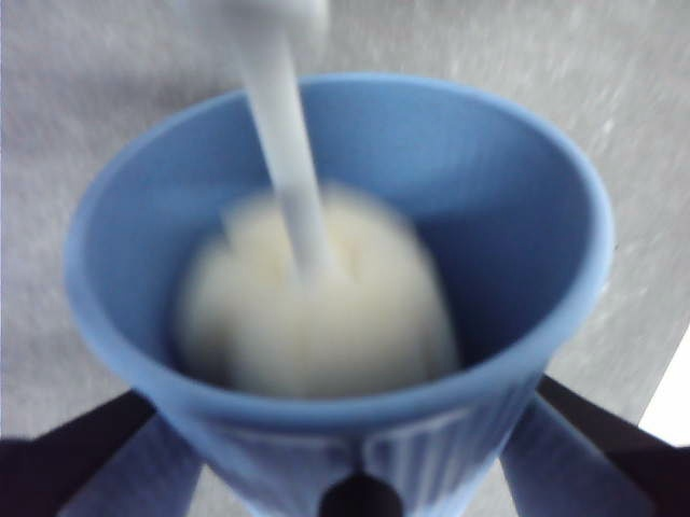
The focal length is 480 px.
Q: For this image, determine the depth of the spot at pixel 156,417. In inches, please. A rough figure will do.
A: Approximately 3 inches.
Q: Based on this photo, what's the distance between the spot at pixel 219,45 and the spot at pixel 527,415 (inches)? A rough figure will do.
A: ~5 inches
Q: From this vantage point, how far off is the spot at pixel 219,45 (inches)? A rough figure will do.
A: 6 inches.
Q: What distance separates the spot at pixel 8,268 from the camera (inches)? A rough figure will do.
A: Maybe 6 inches.
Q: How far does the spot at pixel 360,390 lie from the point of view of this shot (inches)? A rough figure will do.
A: It's roughly 4 inches from the lens.
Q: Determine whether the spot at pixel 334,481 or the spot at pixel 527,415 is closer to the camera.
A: Should be the spot at pixel 334,481.
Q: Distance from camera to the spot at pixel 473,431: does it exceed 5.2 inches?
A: No
